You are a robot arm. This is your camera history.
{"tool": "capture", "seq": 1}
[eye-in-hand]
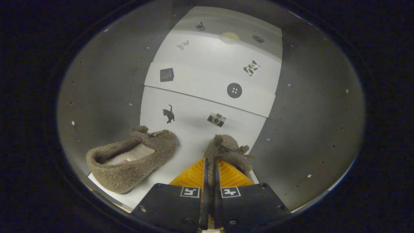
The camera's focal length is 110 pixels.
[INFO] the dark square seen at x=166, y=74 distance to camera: 9.0 inches
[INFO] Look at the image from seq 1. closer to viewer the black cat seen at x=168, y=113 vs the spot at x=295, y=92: the spot at x=295, y=92
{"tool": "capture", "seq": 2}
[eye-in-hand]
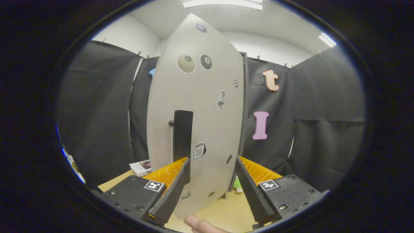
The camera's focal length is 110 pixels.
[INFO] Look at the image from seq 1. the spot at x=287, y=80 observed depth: 8.0 inches
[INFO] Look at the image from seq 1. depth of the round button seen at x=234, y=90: 9.8 inches
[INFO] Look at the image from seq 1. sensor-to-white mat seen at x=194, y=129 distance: 10.8 inches
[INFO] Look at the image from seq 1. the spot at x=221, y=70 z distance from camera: 9.2 inches
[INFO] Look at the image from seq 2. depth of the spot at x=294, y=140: 35.5 inches
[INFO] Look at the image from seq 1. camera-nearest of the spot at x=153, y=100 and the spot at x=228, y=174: the spot at x=228, y=174
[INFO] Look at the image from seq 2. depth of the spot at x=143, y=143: 36.3 inches
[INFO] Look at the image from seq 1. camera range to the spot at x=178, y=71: 9.0 inches
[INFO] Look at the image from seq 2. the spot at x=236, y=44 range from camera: 42.2 inches
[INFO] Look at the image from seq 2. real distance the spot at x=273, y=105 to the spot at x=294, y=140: 20.9 inches
